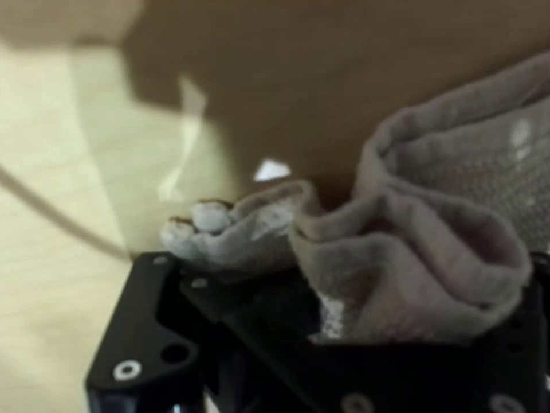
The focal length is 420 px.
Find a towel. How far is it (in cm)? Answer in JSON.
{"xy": [488, 178], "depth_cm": 11.3}
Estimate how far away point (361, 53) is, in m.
0.102
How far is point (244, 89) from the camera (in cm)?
10.5
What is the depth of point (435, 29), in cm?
9.9
